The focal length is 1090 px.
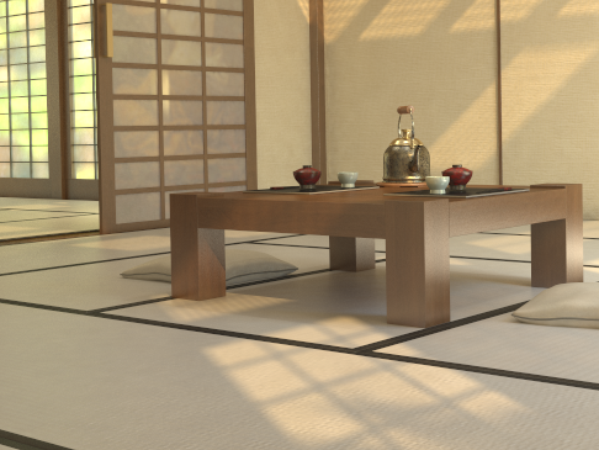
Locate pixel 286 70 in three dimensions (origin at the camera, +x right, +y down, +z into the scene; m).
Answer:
(-0.09, -1.06, 7.45)

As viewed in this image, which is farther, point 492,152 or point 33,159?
point 33,159

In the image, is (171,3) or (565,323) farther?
(171,3)

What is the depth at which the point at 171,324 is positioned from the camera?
315 cm

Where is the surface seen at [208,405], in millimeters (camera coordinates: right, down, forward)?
(-184, 363, 2227)

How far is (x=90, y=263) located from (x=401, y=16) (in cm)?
339

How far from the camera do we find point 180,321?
321cm

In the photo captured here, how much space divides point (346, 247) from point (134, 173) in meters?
2.33

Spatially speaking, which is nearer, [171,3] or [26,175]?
[171,3]

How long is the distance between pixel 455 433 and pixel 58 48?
26.3 ft

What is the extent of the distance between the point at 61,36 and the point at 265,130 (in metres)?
3.01

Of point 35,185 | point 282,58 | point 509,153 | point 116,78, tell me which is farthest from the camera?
point 35,185

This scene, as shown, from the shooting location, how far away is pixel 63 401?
7.46 feet

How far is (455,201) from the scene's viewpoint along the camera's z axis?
3.14 m

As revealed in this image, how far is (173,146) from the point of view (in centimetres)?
650

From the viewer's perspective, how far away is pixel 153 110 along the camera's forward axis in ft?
20.9

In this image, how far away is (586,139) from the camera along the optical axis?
6.50 metres

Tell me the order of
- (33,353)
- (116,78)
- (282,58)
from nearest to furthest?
1. (33,353)
2. (116,78)
3. (282,58)

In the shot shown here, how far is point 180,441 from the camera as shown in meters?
1.97

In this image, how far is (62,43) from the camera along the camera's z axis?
9434 mm

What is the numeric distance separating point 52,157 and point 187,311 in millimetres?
6505

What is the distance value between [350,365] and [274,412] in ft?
1.48

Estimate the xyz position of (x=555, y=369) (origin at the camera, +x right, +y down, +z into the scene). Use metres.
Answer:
(0.58, 0.32, 2.52)
